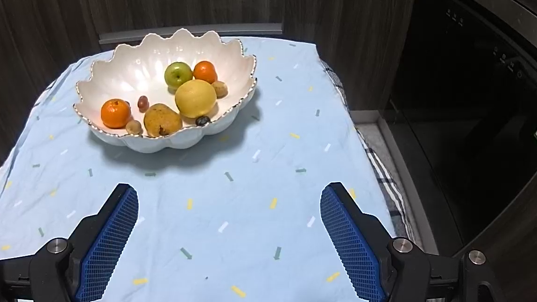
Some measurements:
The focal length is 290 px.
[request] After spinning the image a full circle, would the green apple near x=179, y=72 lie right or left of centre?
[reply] left
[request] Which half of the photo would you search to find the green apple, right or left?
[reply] left
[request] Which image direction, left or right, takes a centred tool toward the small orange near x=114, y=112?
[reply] left
